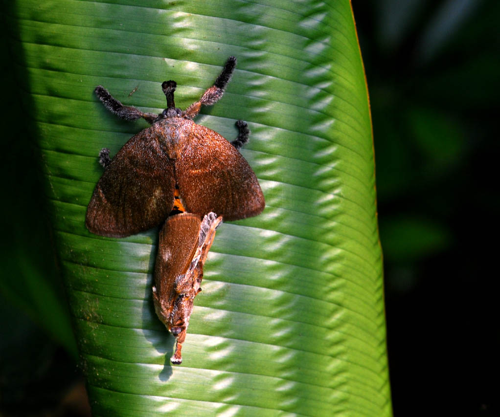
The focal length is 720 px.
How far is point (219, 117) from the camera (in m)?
0.139
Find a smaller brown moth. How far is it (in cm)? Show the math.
Location: (181, 271)
Endpoints: (171, 361), (192, 213)
Apparent span = sqrt((192 - 171)^2 + (361 - 213)^2) = 149 px
Actual span: about 2.7 cm
Distance = focal length * actual span / apparent span = 720 * 2.7 / 149 = 13.0 cm
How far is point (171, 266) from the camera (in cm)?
13.2
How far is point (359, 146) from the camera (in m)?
0.143
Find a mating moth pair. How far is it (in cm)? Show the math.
Location: (175, 193)
Endpoints: (170, 358), (175, 84)
Apparent span = sqrt((175 - 170)^2 + (358 - 84)^2) = 274 px
Actual span: about 5.3 cm
Distance = focal length * actual span / apparent span = 720 * 5.3 / 274 = 13.9 cm
